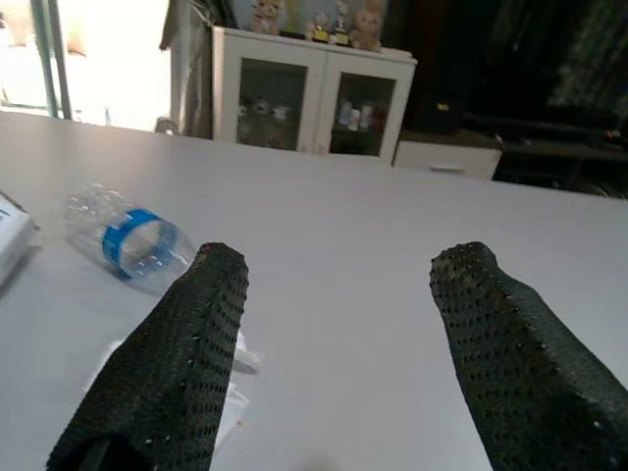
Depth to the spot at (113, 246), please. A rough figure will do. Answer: 28 cm
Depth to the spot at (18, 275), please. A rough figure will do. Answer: 26 cm
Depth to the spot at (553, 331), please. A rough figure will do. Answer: 7 cm
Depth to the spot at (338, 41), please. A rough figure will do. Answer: 140 cm
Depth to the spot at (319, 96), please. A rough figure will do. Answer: 127 cm
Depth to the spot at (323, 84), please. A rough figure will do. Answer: 125 cm
